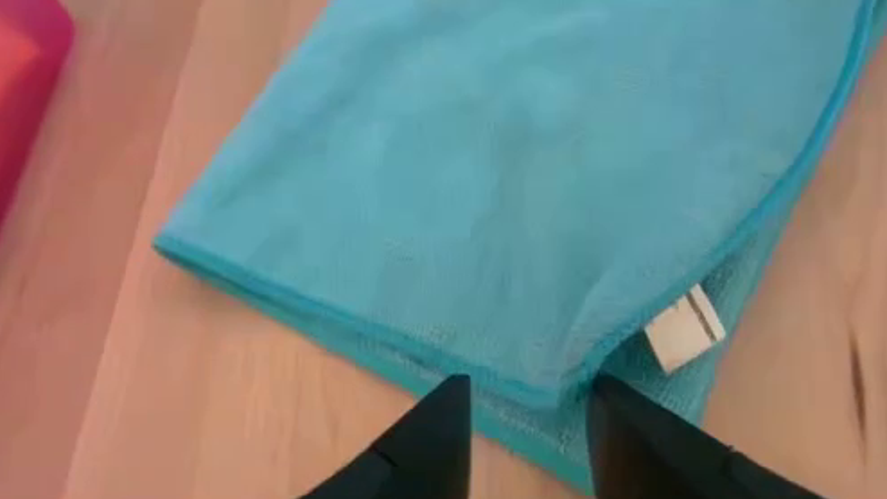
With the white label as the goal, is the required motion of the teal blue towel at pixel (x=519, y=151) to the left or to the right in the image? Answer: Right
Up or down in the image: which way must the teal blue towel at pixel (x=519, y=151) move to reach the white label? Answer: Down
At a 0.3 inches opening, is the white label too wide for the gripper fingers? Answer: Yes
